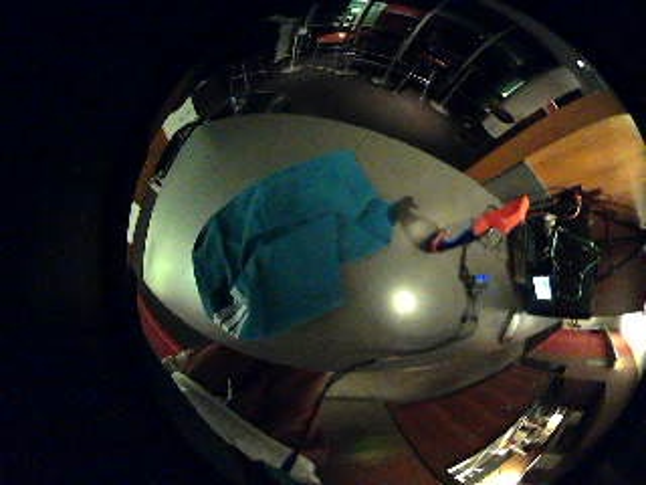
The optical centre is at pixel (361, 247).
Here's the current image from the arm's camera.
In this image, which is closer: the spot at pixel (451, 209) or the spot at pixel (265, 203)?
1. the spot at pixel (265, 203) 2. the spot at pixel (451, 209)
1

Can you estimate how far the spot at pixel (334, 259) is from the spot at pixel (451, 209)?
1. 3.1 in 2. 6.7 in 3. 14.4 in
3

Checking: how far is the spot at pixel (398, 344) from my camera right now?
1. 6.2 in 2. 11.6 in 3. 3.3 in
2

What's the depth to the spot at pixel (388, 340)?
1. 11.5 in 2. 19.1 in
1

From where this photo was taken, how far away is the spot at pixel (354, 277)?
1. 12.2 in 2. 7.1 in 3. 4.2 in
1

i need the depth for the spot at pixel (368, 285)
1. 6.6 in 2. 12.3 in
2

